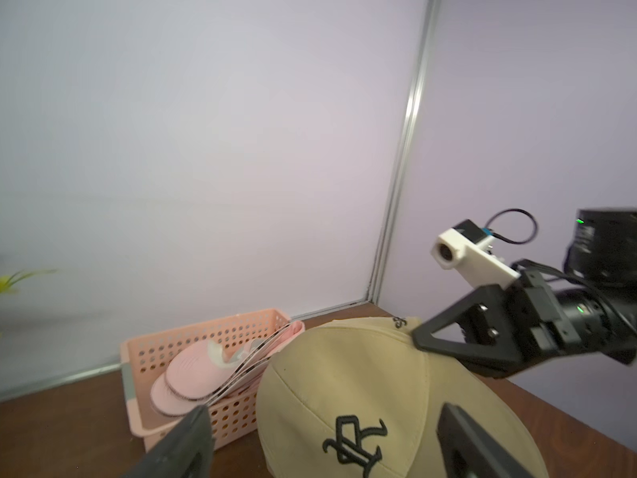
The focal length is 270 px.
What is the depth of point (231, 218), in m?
0.576
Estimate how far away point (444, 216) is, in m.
0.744
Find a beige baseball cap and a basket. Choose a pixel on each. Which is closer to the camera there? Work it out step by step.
Beige baseball cap: pixel (353, 394), depth ≈ 20.7 cm
Basket: pixel (149, 351), depth ≈ 45.5 cm
Compare the depths: 20.7 < 45.5
Closer: beige baseball cap
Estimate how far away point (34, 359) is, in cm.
43.3
